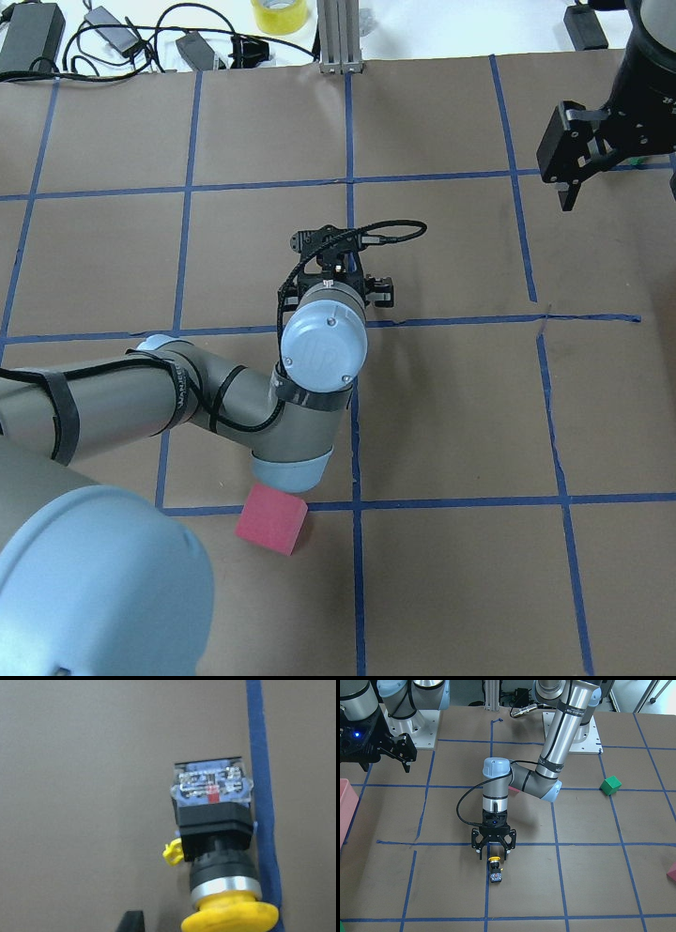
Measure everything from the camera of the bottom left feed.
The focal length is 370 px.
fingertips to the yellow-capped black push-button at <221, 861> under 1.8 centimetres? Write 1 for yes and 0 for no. 0
